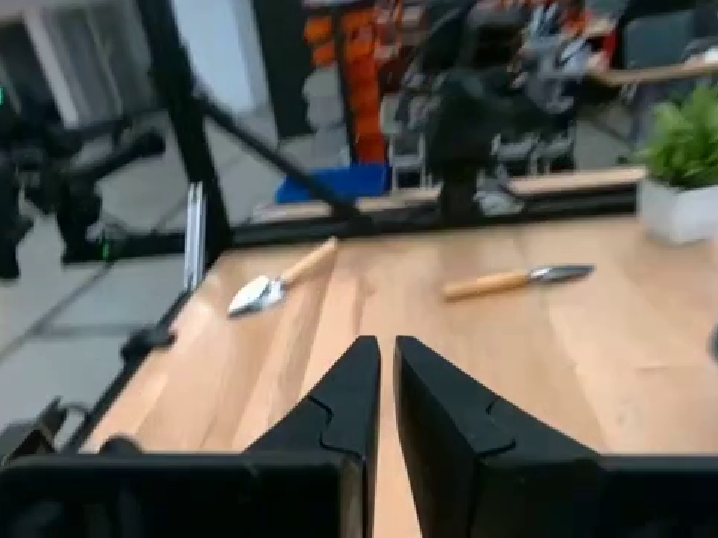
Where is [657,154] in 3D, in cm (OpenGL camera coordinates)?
(32.8, 12.6, -54.3)

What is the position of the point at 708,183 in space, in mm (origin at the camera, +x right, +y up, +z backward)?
(377, 93, -535)

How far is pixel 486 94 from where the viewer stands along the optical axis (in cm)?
47.1

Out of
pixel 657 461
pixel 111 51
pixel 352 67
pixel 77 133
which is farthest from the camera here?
pixel 111 51

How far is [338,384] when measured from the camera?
0.08 metres

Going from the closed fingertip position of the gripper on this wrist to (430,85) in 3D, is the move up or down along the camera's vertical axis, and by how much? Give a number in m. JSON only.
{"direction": "up", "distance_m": 0.201}

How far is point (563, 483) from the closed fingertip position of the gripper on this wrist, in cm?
7.0

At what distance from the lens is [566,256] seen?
1.847 ft

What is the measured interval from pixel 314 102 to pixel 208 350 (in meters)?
2.52

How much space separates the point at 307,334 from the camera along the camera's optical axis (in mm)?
491

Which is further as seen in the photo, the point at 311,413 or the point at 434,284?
the point at 434,284

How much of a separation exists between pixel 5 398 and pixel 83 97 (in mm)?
4273

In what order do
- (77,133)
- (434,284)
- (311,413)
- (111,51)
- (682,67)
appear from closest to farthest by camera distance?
(311,413) → (434,284) → (77,133) → (682,67) → (111,51)

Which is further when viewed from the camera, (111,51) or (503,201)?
(111,51)

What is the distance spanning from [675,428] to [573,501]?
0.37 metres

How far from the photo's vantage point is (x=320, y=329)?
0.50m

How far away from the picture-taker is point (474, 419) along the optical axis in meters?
0.07

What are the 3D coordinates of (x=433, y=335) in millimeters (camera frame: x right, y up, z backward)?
(70, -64, -464)

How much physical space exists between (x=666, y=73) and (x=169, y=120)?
6.638ft

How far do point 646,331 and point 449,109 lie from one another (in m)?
0.28

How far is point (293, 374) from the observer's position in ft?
1.43

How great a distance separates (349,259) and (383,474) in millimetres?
336

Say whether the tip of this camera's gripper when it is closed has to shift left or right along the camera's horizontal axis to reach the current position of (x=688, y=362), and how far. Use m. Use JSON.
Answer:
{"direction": "right", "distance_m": 0.256}

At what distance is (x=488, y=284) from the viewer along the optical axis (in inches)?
20.39

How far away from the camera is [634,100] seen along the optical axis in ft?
7.91

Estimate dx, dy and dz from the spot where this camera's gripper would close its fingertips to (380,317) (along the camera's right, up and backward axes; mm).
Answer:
(16, -31, -390)

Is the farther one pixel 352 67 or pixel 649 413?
pixel 352 67
